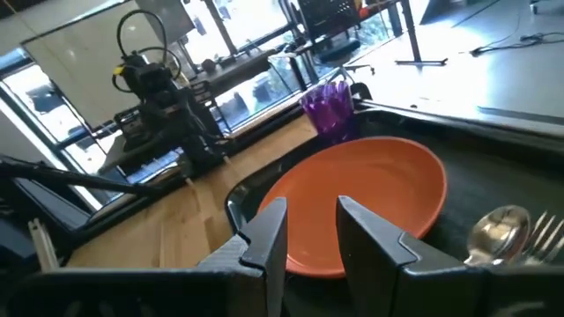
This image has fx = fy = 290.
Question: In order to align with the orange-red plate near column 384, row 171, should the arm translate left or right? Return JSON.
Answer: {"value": "right"}

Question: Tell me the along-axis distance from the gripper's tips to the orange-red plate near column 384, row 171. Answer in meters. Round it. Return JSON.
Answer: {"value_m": 0.29}

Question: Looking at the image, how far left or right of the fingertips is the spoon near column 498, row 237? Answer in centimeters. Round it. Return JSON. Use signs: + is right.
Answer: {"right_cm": 18}

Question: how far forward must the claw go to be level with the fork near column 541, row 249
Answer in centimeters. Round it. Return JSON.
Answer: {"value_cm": 11}

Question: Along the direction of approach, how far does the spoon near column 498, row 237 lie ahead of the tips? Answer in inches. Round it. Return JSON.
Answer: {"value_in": 5}

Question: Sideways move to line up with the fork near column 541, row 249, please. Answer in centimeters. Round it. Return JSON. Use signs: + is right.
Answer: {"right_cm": 21}

